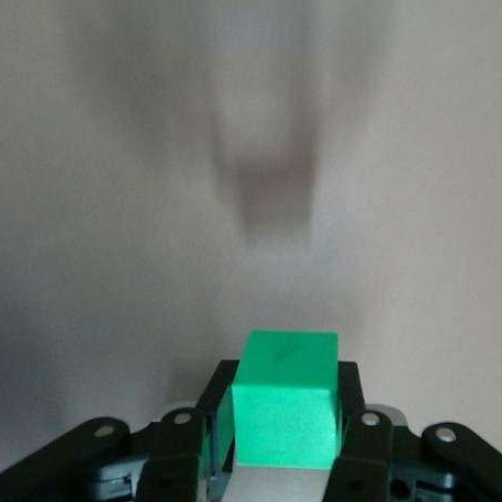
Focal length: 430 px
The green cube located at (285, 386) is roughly 33 mm across.
